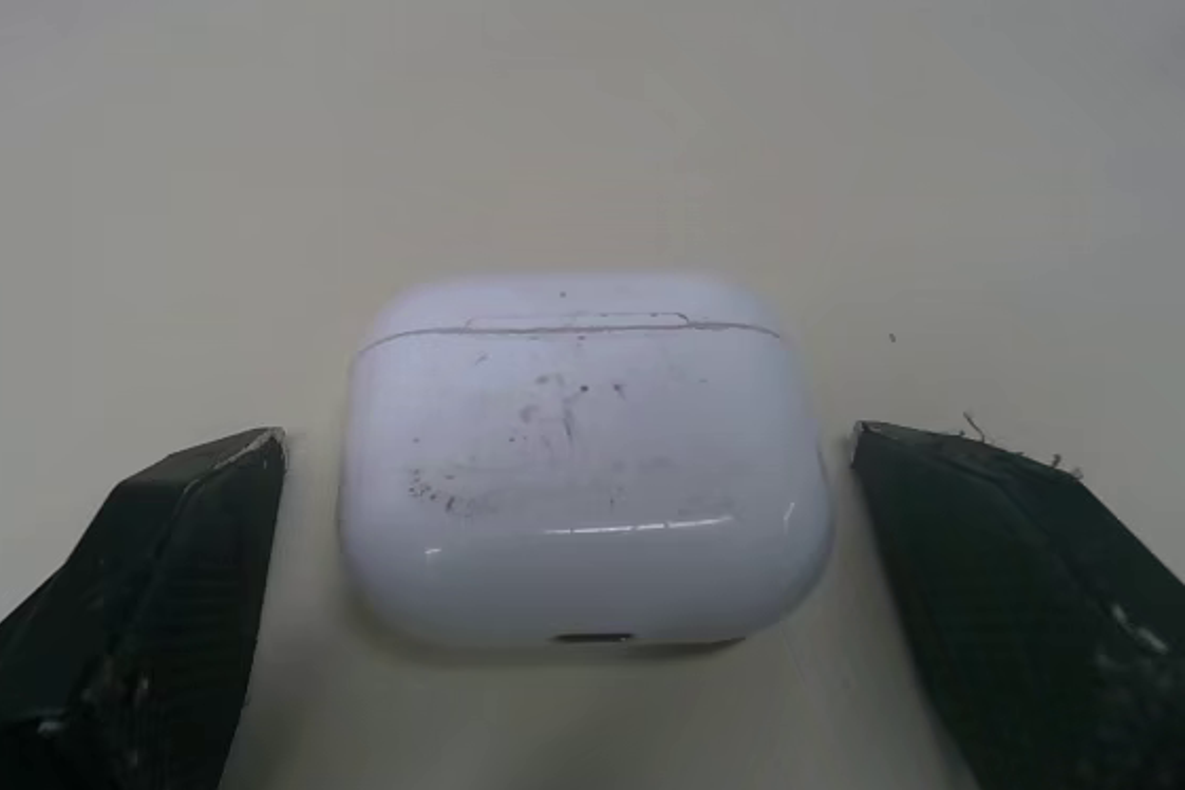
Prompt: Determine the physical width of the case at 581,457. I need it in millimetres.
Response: 50

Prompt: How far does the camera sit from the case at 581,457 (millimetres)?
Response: 82

